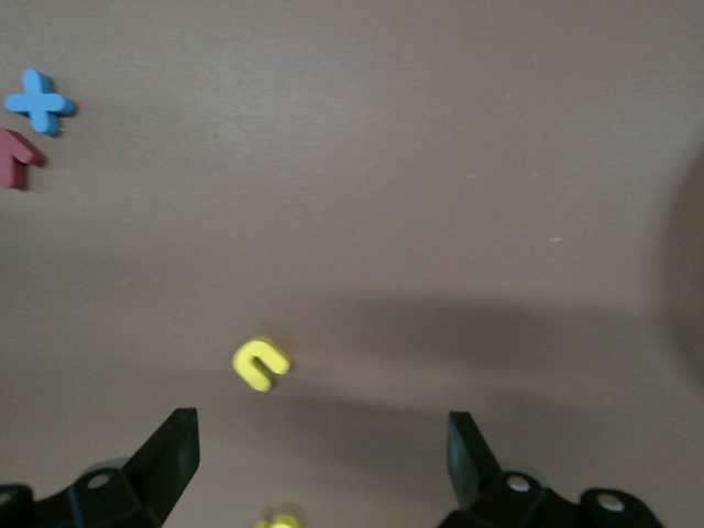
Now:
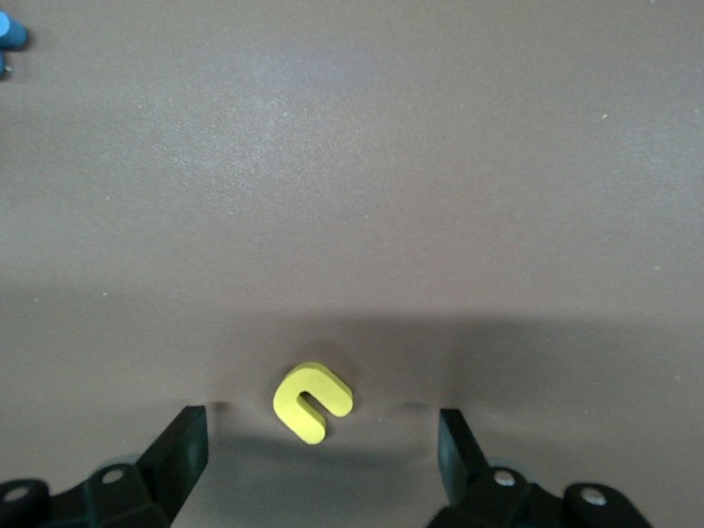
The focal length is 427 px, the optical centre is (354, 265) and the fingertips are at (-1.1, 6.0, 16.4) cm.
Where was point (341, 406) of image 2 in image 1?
[281, 367]
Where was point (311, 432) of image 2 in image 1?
[260, 383]
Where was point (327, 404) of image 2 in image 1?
[272, 366]
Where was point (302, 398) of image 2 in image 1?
[254, 360]
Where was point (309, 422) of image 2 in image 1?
[259, 377]
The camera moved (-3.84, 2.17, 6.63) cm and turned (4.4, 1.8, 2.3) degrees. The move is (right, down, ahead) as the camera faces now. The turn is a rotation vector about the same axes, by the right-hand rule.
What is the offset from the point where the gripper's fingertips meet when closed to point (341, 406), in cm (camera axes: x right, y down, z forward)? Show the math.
In image 1: (281, 367)
Lens distortion: small
With the camera's turn undone = (281, 367) rotated by (-4.4, -1.8, -2.3) degrees = (270, 406)
Shift in x = 270 − 341 = -71 px
Pixels from centre = 270 − 354 = -84 px
Depth = (focal length × move right − pixels from centre × move ahead) ÷ shift = (427 × (-3.84) − (-84) × 6.63) ÷ (-71) = (-1639.68 − (-556.92)) ÷ (-71) = -1082.76 ÷ (-71) = 15.3 cm
Right of the camera = (x − centre x) × depth ÷ focal length = (341 − 354) × 15.3 ÷ 427 = -0.5 cm
Down from the camera = (y − centre y) × depth ÷ focal length = (406 − 265) × 15.3 ÷ 427 = 5.1 cm
From the fingertips = (right, down, depth) − fingertips = (-0.5, 5.1, 15.3) − (-1.1, 6.0, 16.4) = (0.6, -0.9, -1.1) cm
Between the fingers? maybe
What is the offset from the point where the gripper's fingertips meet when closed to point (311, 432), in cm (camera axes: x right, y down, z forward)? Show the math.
In image 1: (260, 383)
Lens distortion: small
With the camera's turn undone = (260, 383) rotated by (-4.4, -1.8, -2.3) degrees = (249, 424)
Shift in x = 249 − 311 = -62 px
Pixels from centre = 249 − 354 = -105 px
Depth = (focal length × move right − pixels from centre × move ahead) ÷ shift = (427 × (-3.84) − (-105) × 6.63) ÷ (-62) = (-1639.68 − (-696.15)) ÷ (-62) = -943.53 ÷ (-62) = 15.2 cm
Right of the camera = (x − centre x) × depth ÷ focal length = (311 − 354) × 15.2 ÷ 427 = -1.5 cm
Down from the camera = (y − centre y) × depth ÷ focal length = (432 − 265) × 15.2 ÷ 427 = 5.9 cm
From the fingertips = (right, down, depth) − fingertips = (-1.5, 5.9, 15.2) − (-1.1, 6.0, 16.4) = (-0.4, -0.1, -1.2) cm
Between the fingers? yes
